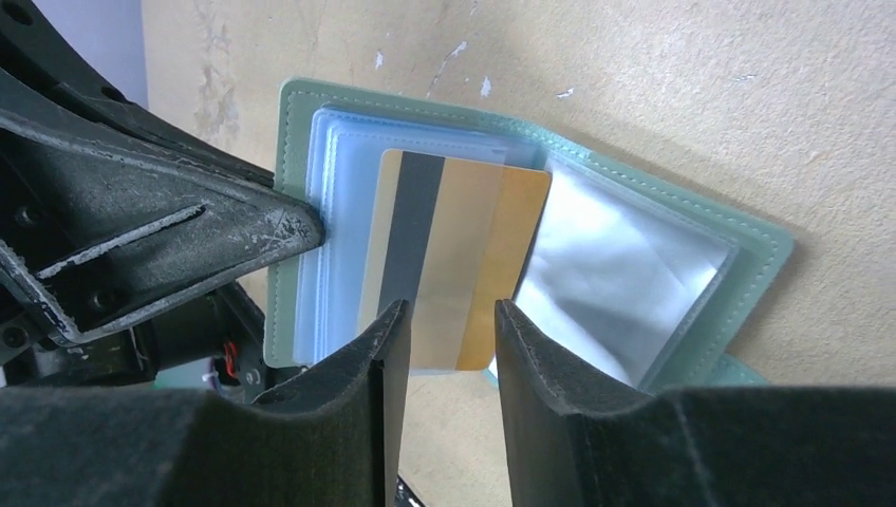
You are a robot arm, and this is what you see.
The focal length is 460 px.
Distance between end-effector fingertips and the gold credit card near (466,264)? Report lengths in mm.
roughly 16 mm
